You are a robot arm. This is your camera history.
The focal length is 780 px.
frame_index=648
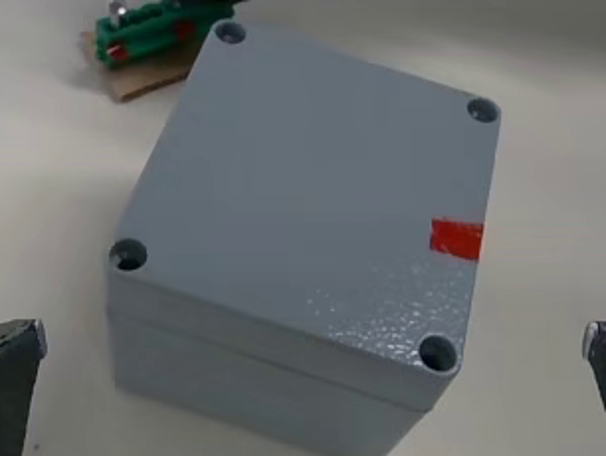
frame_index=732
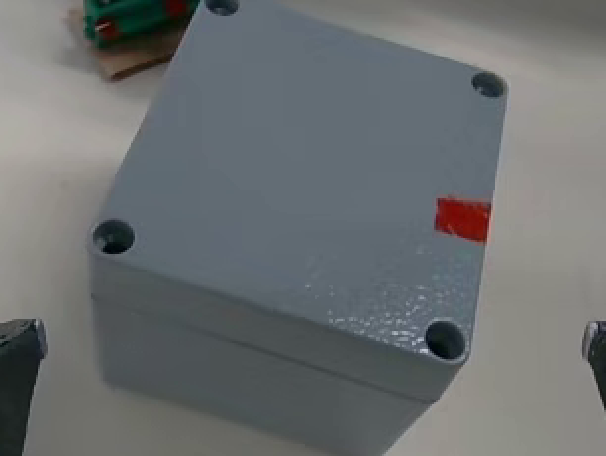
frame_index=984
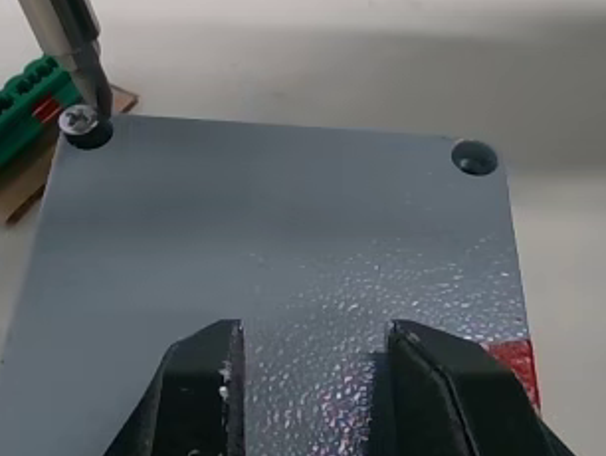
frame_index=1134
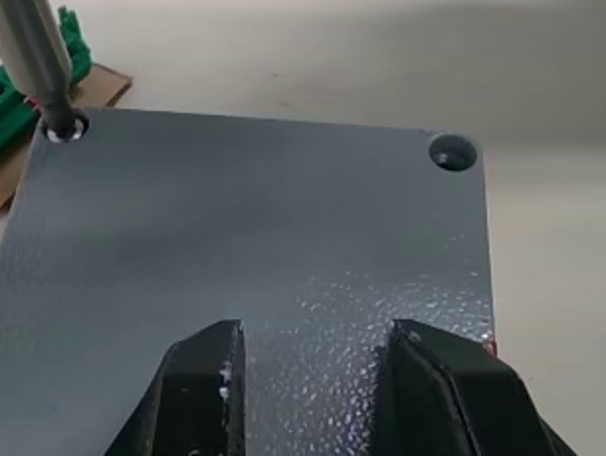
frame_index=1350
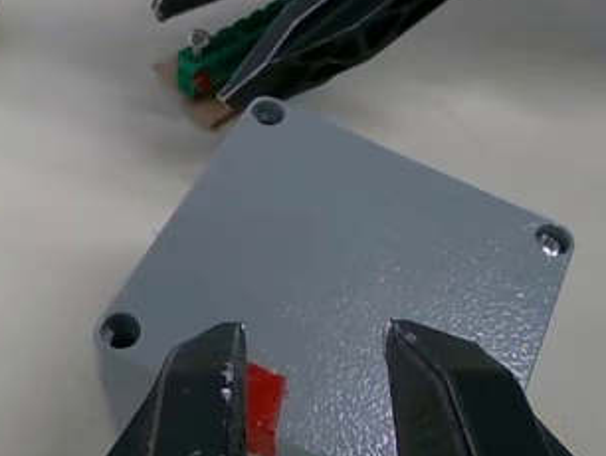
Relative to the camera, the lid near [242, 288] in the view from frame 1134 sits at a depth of 0.106 m.
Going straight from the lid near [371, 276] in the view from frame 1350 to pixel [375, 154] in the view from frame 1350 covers 0.031 m.
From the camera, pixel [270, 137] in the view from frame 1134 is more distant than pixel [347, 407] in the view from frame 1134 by 0.023 m.
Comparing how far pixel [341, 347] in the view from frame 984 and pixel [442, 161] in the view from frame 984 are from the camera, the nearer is pixel [341, 347] in the view from frame 984.
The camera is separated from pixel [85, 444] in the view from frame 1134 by 0.094 m.
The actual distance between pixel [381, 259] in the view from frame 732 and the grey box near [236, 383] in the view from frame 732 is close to 0.042 m.
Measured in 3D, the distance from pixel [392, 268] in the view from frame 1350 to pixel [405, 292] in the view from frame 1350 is 0.006 m.
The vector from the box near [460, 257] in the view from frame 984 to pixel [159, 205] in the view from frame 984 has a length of 0.044 m.
